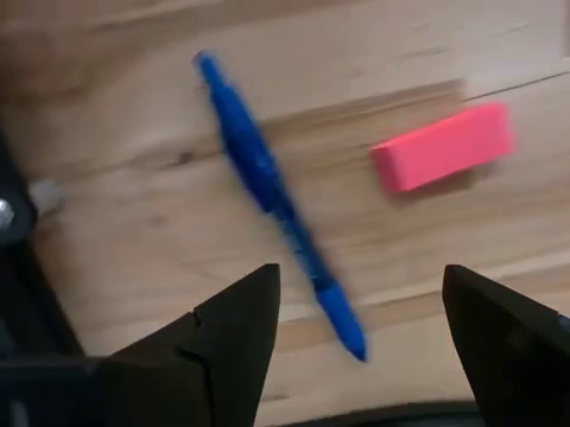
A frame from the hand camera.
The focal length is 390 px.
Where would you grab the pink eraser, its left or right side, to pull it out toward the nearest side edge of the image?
Right
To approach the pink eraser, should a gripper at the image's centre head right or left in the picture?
Right
